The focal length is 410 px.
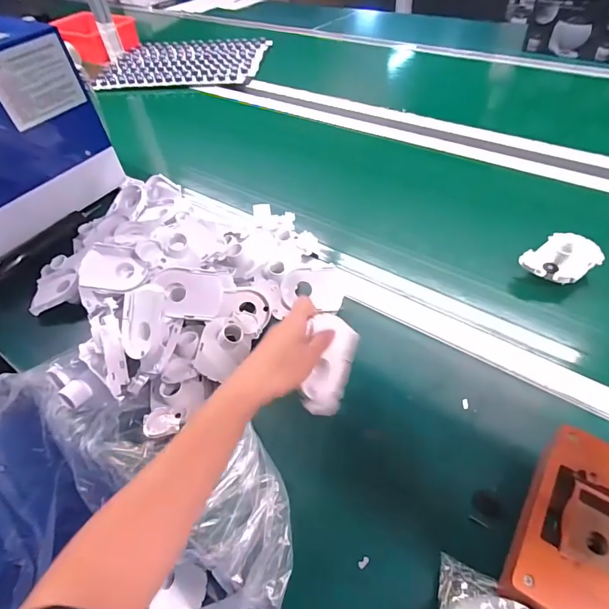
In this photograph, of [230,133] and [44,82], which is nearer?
[44,82]

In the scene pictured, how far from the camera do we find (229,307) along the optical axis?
1.758ft

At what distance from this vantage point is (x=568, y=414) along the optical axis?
435 mm

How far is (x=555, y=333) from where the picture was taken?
0.52 metres

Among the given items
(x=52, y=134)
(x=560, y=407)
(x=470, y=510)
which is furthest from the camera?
(x=52, y=134)

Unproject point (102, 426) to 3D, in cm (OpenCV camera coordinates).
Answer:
(-23.3, 14.0, 46.9)

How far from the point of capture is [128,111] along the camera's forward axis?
121.9cm

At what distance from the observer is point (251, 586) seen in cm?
35.9

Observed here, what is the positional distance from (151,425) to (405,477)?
28.4 cm

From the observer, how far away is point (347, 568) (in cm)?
37.1

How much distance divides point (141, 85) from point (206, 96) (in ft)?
0.61

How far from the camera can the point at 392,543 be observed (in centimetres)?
38.3

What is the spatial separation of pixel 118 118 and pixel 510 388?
4.172 feet

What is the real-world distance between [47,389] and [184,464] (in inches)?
11.09

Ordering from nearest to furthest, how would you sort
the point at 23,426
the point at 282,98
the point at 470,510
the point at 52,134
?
the point at 470,510 < the point at 23,426 < the point at 52,134 < the point at 282,98

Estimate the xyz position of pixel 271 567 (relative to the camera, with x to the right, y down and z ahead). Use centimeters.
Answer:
(-2.9, 23.6, 36.5)

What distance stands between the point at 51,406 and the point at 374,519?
15.72 inches

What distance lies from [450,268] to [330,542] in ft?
1.43

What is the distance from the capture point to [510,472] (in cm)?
41.1

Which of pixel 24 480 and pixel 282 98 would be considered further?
pixel 282 98

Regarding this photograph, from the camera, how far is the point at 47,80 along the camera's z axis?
0.61m

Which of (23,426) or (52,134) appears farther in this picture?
(52,134)

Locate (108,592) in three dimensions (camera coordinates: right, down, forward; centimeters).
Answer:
(-13.5, 19.8, 28.0)
